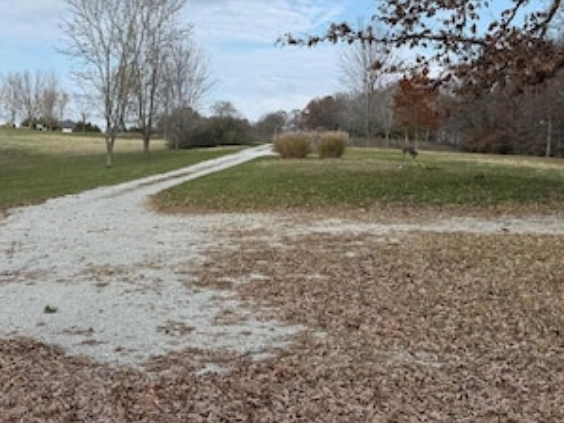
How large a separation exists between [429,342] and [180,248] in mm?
5841

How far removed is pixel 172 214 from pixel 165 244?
4549 millimetres

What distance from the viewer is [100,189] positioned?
22346 millimetres

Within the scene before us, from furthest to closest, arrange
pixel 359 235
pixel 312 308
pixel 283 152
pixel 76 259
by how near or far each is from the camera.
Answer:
pixel 283 152 > pixel 359 235 > pixel 76 259 > pixel 312 308

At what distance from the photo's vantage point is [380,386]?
15.6 ft

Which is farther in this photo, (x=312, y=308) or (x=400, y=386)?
(x=312, y=308)

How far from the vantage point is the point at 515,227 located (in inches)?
486

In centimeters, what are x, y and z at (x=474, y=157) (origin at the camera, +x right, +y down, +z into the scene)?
(999, -291, 3831)

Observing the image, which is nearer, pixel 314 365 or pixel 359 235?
pixel 314 365

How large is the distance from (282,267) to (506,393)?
187 inches

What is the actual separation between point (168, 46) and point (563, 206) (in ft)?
91.6

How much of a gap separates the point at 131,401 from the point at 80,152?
44.7 m

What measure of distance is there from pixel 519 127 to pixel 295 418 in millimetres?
51918

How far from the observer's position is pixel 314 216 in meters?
14.8

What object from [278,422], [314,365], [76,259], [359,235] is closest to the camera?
[278,422]

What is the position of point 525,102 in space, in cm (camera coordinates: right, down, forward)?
(1707, -781, 5179)

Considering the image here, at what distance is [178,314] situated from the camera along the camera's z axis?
679 cm

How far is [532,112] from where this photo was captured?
51.7 meters

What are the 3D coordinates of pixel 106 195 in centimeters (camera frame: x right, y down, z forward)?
(-526, -47, 2048)

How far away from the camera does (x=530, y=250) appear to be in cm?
970

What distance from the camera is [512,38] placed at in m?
14.1

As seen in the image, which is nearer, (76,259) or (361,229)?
(76,259)

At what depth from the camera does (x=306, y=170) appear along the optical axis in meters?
23.1
